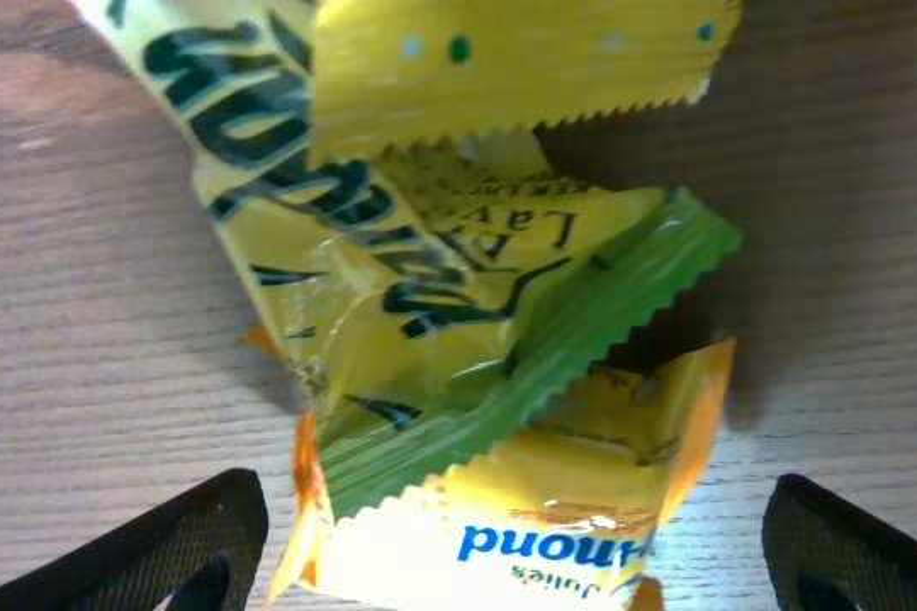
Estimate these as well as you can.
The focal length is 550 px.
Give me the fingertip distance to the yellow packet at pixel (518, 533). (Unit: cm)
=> 1.0 centimeters
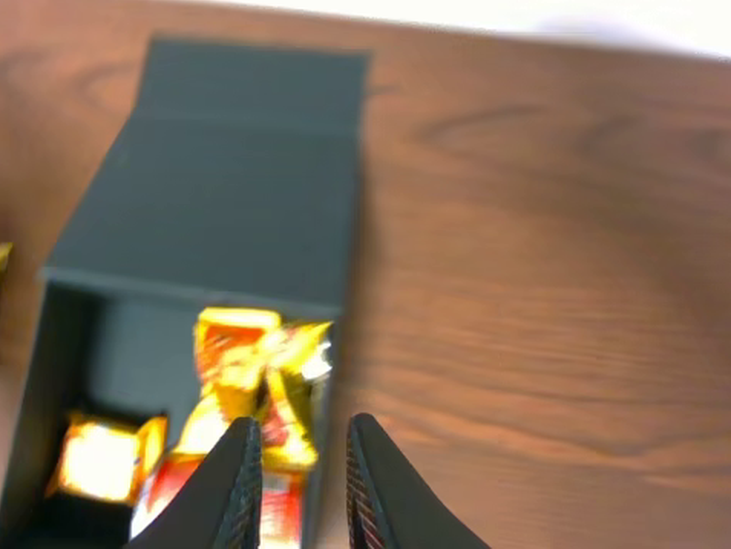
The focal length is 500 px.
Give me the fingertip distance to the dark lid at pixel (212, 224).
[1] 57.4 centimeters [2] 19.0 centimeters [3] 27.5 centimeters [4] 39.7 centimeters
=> [3]
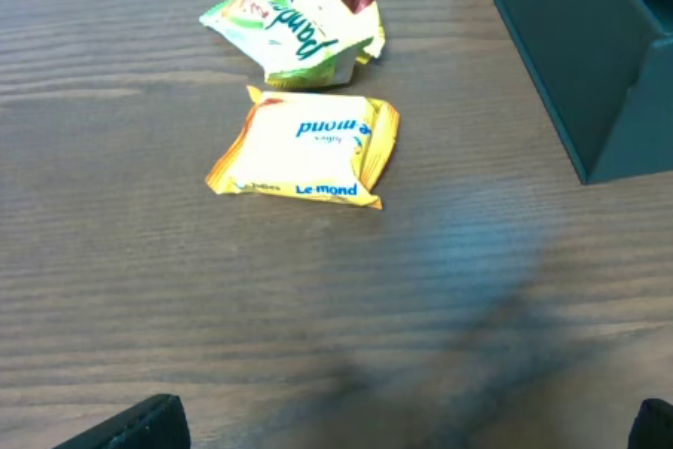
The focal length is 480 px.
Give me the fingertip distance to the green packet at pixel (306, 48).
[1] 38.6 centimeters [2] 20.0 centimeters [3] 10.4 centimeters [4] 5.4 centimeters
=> [2]
